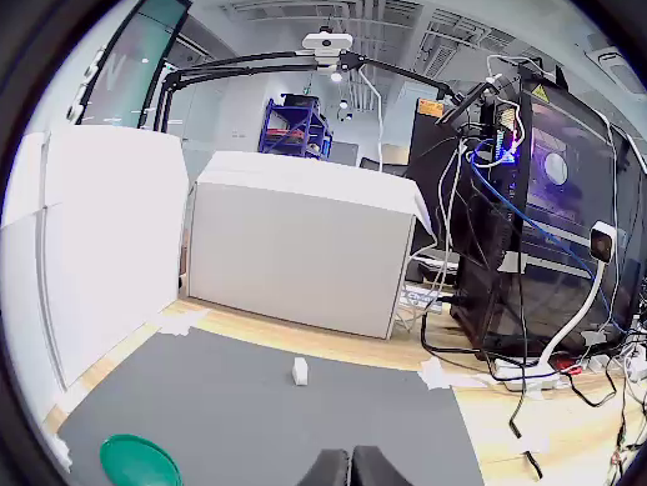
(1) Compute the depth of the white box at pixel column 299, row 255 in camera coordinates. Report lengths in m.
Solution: 0.516 m
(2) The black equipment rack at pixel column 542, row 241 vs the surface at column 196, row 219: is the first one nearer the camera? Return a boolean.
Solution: true
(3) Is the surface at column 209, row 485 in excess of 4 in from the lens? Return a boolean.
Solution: true
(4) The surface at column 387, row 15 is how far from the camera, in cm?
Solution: 300.3 cm
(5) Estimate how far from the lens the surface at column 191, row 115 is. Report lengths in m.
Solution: 3.927 m
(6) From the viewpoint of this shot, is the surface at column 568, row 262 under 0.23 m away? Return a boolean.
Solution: false
